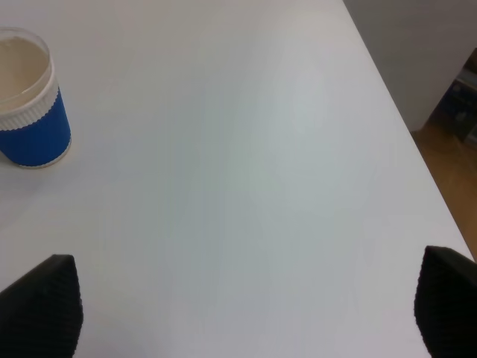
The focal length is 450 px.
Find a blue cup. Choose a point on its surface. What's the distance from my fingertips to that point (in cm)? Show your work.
Where the fingertips would meet: pixel (254, 296), depth ≈ 12.0 cm
Blue cup: pixel (35, 134), depth ≈ 35.6 cm
Forward = object depth − fingertip depth = 35.6 − 12.0 = 23.6 cm
Right of the fingertips ≈ -16.3 cm
Down from the fingertips ≈ -6.8 cm
Distance = √(forward² + right² + down²) = √(23.6² + (-16.3)² + (-6.8)²) = 29.5 cm
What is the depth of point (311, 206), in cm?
39.7
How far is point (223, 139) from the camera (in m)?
0.431
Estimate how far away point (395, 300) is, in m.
0.355
